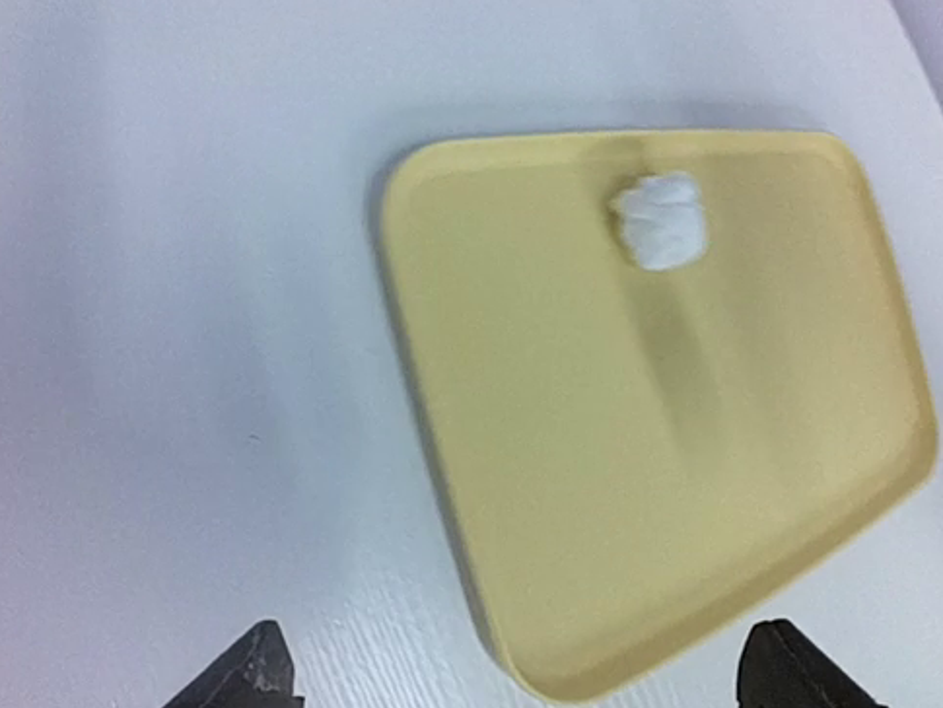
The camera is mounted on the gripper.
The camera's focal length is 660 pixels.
* **claw tip to the tray at pixel 508,354 distance (metres):** 0.166
